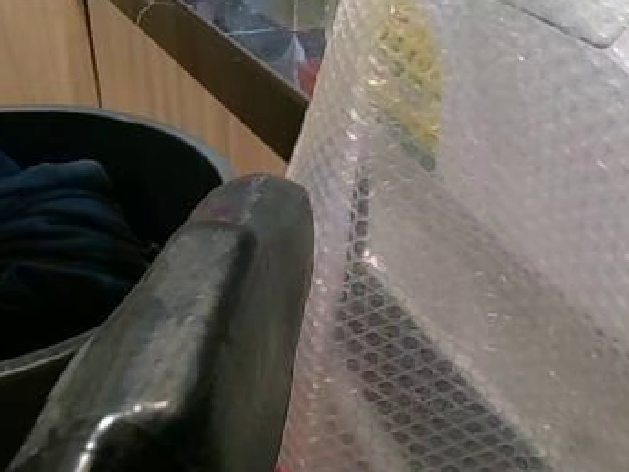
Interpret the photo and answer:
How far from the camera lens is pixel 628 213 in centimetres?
22.7

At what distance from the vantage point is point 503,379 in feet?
1.03

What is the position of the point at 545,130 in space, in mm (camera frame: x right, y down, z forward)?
(81, -37, 250)

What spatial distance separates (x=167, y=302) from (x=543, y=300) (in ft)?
0.78

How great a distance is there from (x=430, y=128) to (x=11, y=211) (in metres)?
0.27

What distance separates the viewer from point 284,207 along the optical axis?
85 millimetres

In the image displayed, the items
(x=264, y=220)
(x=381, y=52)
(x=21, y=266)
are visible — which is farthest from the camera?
(x=21, y=266)

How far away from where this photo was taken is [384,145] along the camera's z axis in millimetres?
337

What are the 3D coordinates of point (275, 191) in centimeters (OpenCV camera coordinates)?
(-0.4, -0.5, 8.5)

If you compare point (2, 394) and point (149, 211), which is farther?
point (149, 211)

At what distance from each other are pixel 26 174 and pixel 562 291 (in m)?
0.33

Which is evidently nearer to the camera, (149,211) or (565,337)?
(565,337)

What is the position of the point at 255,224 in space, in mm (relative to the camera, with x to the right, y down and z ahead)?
(-6, -1, 76)

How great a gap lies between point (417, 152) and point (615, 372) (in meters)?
0.12

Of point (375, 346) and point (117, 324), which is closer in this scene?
point (117, 324)

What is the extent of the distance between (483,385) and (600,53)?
6.48 inches

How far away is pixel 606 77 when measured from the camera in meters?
0.22

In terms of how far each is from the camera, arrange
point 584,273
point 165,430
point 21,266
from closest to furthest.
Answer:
point 165,430
point 584,273
point 21,266

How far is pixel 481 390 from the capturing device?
331 millimetres

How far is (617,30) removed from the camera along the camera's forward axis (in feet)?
0.70

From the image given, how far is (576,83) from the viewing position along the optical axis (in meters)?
0.23

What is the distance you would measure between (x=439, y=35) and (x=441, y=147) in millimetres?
46

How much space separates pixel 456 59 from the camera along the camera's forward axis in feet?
0.93
